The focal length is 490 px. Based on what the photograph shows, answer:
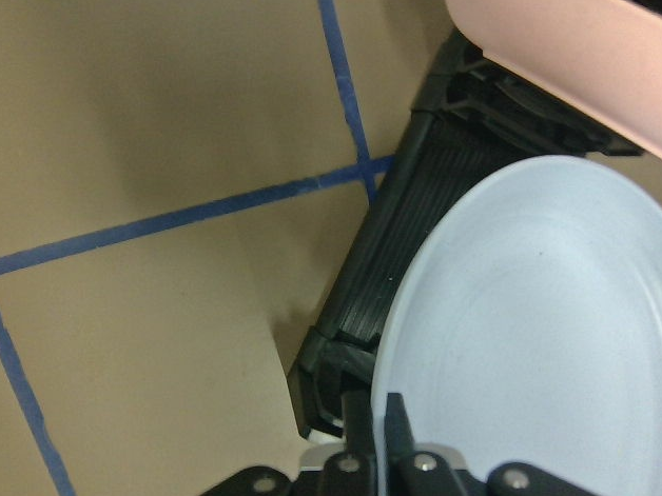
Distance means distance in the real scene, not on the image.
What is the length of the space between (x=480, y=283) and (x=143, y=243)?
0.653 ft

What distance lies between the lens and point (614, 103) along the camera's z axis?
20.1 cm

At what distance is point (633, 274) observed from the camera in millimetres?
212

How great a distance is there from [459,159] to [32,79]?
24.7cm

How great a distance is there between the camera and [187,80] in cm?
28.5

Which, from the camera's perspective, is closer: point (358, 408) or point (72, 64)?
point (358, 408)

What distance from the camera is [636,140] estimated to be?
0.212 metres

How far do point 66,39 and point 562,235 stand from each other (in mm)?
274

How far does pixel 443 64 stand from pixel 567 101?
0.286 ft

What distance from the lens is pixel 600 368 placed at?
21.0cm

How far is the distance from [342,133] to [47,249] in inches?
7.34

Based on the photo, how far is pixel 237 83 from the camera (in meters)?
0.290

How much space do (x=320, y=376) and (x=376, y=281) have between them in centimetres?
6.5

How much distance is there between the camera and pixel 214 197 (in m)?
0.296

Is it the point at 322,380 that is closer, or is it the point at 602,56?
the point at 602,56

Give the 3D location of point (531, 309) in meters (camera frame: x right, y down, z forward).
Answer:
(0.082, 0.025, 0.198)

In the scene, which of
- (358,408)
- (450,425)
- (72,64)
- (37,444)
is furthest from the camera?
(37,444)

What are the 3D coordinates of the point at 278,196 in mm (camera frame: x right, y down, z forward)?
(-32, -32, 303)

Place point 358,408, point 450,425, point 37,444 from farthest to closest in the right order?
point 37,444 → point 450,425 → point 358,408

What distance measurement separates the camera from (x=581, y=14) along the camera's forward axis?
0.180m

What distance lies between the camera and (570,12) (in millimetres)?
182

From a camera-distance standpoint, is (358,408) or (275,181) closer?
(358,408)

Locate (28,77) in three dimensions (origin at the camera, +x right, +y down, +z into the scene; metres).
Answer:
(-0.166, -0.094, 0.269)
